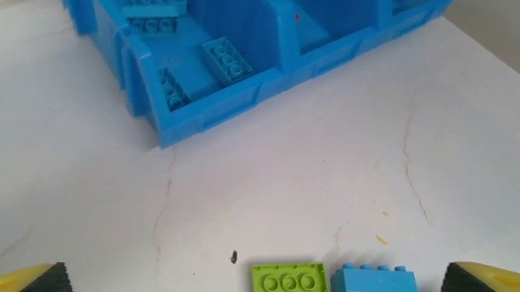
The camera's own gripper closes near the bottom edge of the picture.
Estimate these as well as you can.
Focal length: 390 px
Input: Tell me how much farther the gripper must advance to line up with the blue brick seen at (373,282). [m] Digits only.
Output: 0.165
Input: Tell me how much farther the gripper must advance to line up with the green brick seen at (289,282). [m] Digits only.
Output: 0.172
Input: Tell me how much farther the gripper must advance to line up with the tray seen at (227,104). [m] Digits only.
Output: 0.280
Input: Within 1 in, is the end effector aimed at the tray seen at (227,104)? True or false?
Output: False
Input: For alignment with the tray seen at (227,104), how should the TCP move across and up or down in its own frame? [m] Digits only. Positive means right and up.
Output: (-0.023, -0.061)
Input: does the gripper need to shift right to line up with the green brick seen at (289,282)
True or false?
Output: True
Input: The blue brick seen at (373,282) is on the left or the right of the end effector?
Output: right
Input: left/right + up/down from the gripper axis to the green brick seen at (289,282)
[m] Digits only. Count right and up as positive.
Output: (0.033, -0.178)
